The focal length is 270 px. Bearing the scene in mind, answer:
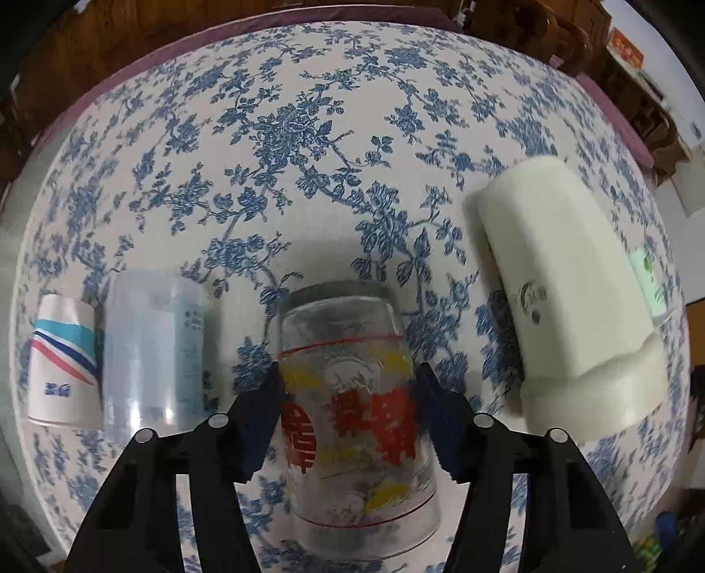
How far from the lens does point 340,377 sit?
0.097 meters

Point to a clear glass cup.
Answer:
(357, 406)

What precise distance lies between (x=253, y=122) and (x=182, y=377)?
198 mm

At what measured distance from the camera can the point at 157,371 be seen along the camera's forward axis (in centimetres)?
9.6

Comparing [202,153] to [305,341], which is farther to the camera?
[202,153]

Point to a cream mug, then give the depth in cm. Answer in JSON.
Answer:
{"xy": [569, 291], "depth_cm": 8.7}

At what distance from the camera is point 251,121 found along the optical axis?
0.179m

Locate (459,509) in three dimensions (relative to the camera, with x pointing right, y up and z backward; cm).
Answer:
(6.7, -13.0, -12.1)

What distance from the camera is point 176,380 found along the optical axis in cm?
10.3

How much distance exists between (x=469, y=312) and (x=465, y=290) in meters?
0.013

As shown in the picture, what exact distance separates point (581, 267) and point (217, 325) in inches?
7.34

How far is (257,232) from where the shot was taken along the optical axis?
0.155 metres

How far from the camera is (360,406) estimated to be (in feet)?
0.305

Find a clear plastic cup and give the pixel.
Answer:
(154, 357)

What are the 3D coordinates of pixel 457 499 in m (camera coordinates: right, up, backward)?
(0.064, -0.122, -0.123)

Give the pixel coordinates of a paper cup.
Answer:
[62,366]

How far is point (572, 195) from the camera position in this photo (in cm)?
9.1

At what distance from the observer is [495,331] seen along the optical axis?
0.481 feet

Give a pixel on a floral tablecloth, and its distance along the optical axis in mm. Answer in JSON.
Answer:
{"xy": [309, 132], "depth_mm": 176}

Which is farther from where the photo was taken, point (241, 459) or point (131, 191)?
point (131, 191)

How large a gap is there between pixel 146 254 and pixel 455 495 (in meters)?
0.258

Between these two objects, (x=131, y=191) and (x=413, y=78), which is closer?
(x=131, y=191)
